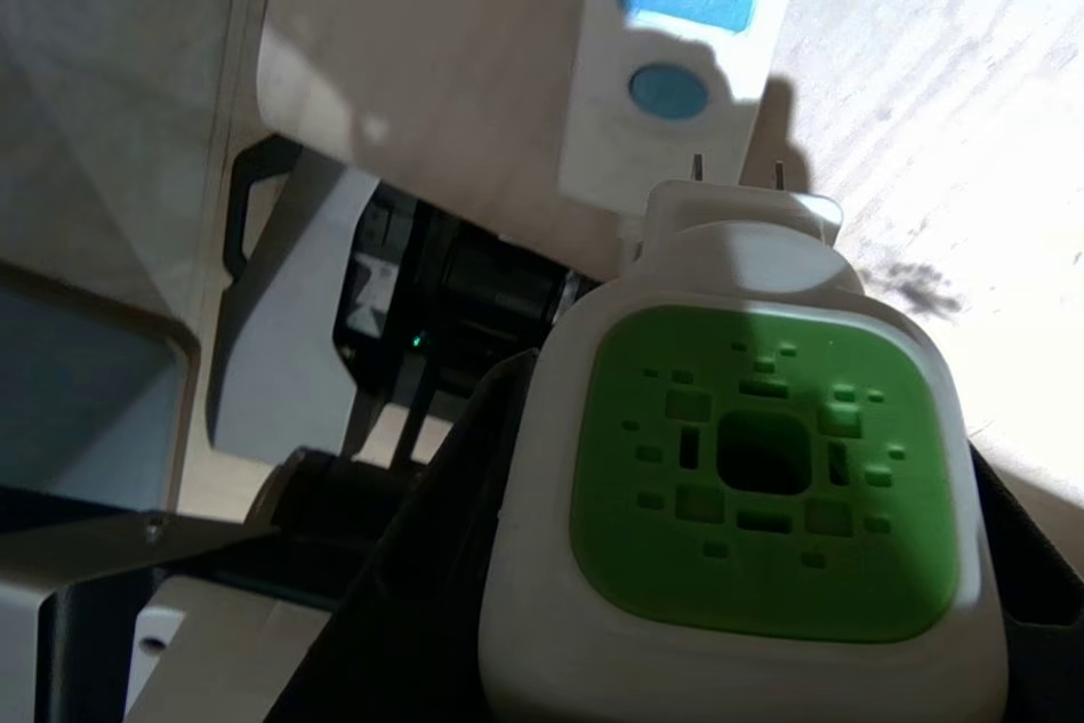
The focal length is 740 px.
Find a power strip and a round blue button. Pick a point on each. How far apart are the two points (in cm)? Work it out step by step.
Power strip: pixel (640, 125), depth ~ 22.2 cm
Round blue button: pixel (668, 90), depth ~ 21.6 cm
Gap across the image ~ 1.1 cm
Depth gap = 22.2 - 21.6 = 0.6 cm
Total distance = sqrt(gap across the image**2 + depth gap**2) = sqrt(1.1**2 + 0.6**2) = 1.3 cm
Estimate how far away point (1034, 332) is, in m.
0.270
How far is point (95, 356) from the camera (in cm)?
112.5
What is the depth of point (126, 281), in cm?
119.0
